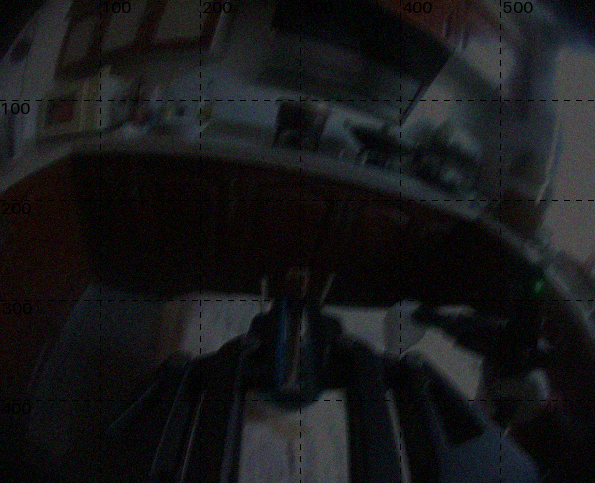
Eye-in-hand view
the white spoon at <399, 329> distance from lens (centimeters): 23.1
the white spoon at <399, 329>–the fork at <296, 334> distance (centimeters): 16.9
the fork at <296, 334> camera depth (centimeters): 12.3
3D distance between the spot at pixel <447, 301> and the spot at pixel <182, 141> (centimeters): 152.1
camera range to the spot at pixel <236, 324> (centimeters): 41.9
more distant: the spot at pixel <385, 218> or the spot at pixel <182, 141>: spot at pixel <385, 218>
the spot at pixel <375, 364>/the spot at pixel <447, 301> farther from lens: spot at pixel <447, 301>
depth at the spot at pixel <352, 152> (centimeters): 120.1
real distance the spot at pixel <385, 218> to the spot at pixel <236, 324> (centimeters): 74.3
